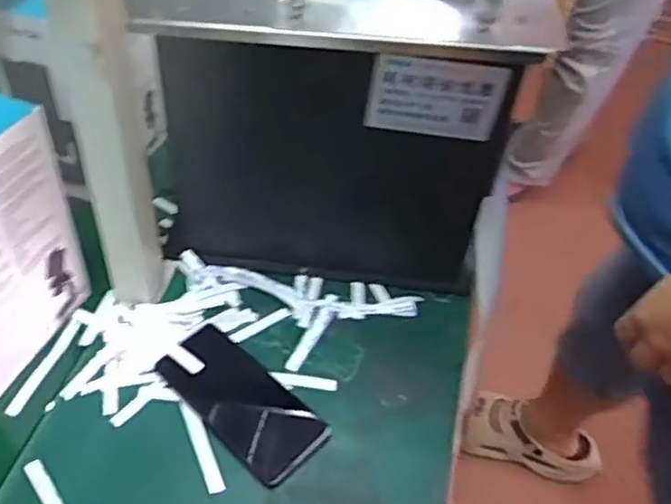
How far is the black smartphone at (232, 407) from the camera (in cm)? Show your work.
Edge pixels: (183, 340), (302, 465)
Real span across the view ≈ 15.3 cm
Span in the image = √((302 − 183)² + (465 − 340)²) = 173 px
Focal length ≈ 680 px
Depth = focal length × real span / span in the image = 680 × 15.3 / 173 = 60.1 cm
